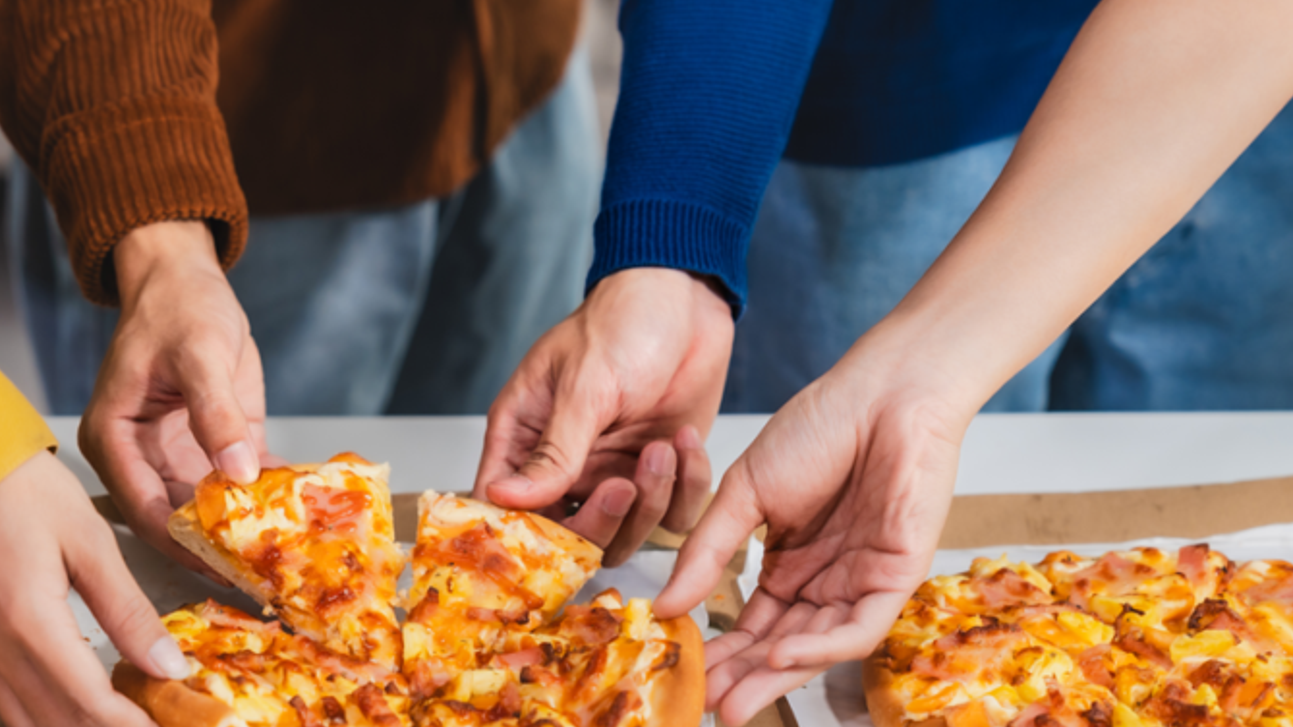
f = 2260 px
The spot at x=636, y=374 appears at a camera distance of 111.7cm.
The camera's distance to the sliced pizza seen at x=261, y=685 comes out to 97.3cm.
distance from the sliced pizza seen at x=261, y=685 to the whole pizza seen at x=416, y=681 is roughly 7.4cm
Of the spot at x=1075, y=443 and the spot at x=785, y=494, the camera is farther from the spot at x=1075, y=443.
